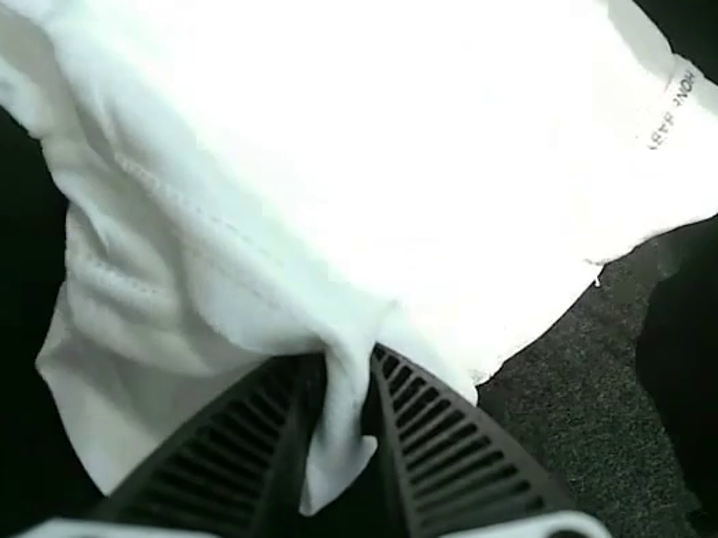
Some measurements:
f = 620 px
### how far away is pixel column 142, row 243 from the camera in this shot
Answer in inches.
It's roughly 5.5 inches from the lens.

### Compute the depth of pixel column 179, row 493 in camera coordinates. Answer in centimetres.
Maybe 8.8 centimetres.

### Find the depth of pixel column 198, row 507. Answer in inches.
3.4 inches, roughly.

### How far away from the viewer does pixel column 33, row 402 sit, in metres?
Roughly 0.174 metres from the viewpoint.

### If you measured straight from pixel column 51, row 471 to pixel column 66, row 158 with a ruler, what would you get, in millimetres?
approx 90 millimetres

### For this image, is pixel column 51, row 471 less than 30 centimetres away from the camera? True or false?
true

